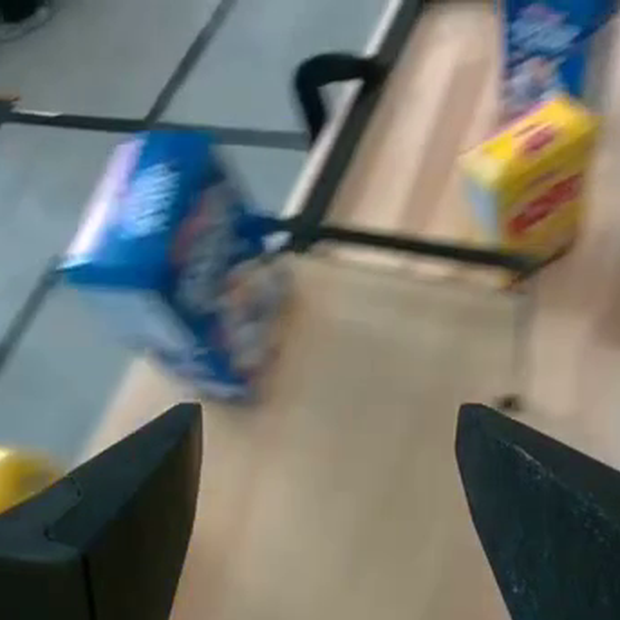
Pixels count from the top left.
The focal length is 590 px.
Compared with the jaws, is the blue box located at (176, 257) on the left or the right?
Left
How far forward must the end effector still travel before its fingertips draw level with the blue box located at (176, 257)?
Approximately 118 mm
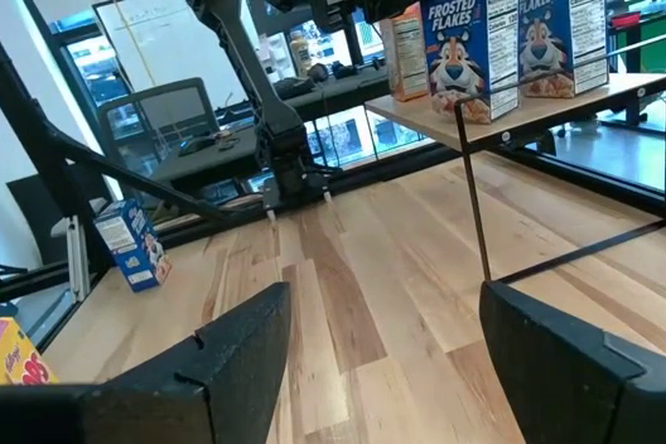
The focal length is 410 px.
Compared with the jaws, is the shelf board located at (534, 107) on the left or the right?
Right
How far forward must the end effector still travel before its fingertips draw level with the shelf board located at (534, 107)?
Approximately 294 mm
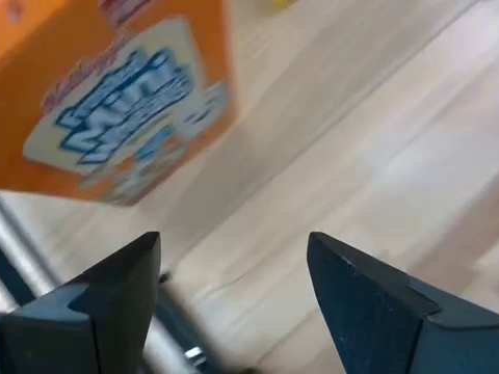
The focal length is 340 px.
Compared with the jaws, is the orange box located at (111, 114) on the left or the right?
Left
